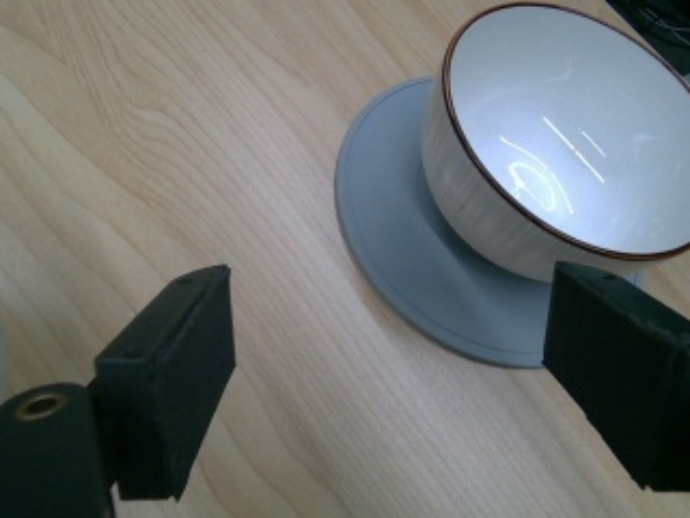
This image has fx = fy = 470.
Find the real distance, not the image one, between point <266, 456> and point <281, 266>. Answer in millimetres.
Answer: 72 millimeters
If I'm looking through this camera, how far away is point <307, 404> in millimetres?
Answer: 173 millimeters
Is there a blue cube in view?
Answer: no
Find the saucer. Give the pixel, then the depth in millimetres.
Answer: <387, 221>, 209 millimeters
